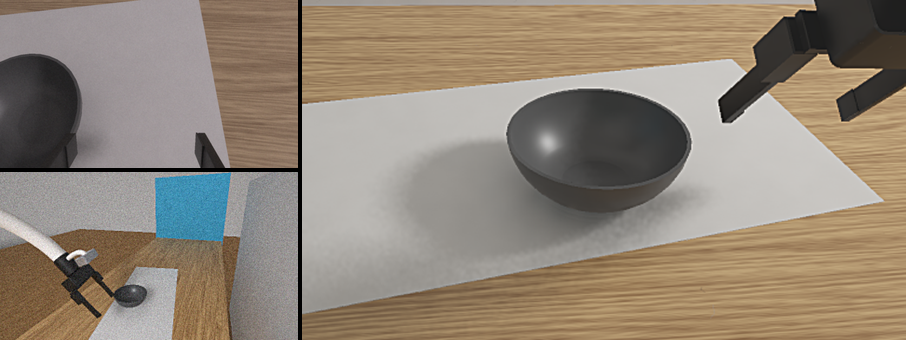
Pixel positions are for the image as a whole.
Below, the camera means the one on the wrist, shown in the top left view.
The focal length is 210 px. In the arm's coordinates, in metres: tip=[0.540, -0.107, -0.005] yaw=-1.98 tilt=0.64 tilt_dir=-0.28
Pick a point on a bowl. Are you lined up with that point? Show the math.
Bowl: pixel (36, 108)
Spot straight below the gripper: (145, 151)
Gap right in the picture ~ -0.134 m
Gap up in the picture ~ 0.051 m
Picture right, in the arm's axes = (cos(yaw), sin(yaw)) = (cos(-1.98), sin(-1.98)) = (-0.398, -0.917)
Picture up, in the arm's axes = (-sin(yaw), cos(yaw)) = (0.917, -0.398)
Move = gap right * picture right + gap up * picture up = -0.134 * (-0.398, -0.917) + 0.051 * (0.917, -0.398) = (0.100, 0.103) m
New position = tip + move = (0.540, -0.107) + (0.100, 0.103) = (0.640, -0.004) m
Length of the move = sqrt(0.100**2 + 0.103**2) = 0.144 m
Lined up (within 0.02 m)? 0.144 >= 0.02, so no
